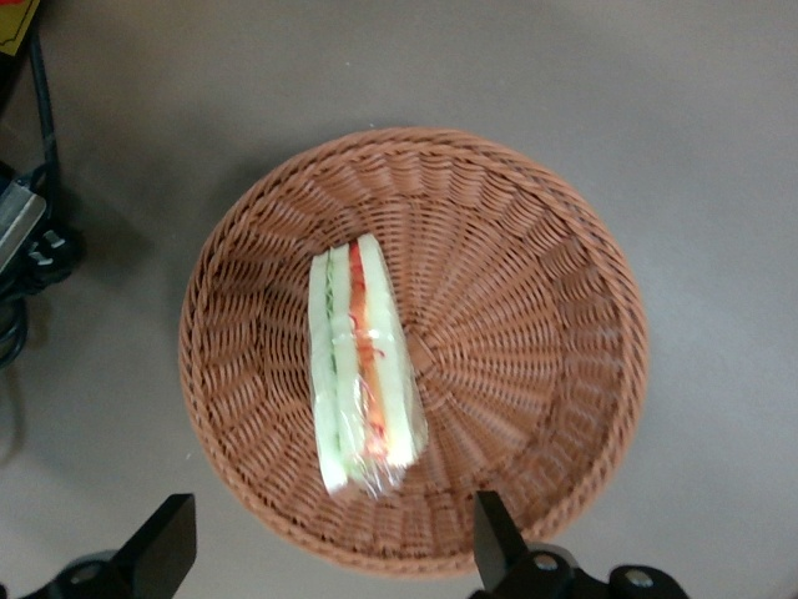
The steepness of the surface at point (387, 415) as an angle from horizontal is 39 deg.
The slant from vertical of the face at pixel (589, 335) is 29 deg.
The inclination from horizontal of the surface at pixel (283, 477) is 55 deg.
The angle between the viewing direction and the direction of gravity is 10 deg.
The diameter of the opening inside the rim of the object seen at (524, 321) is 273 mm.
